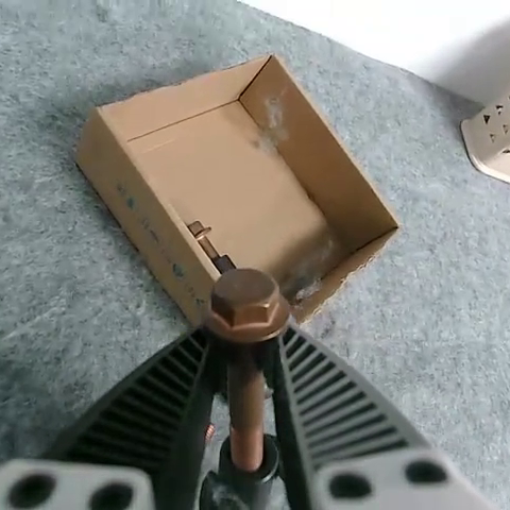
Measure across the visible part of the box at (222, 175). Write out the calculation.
True span ≈ 15.8 cm
Edge pixels: (159, 88), (318, 306)
Apparent span = √((318 − 159)² + (306 − 88)²) = 270 px
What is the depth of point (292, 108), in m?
0.35
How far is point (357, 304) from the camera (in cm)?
36.1
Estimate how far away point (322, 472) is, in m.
0.08
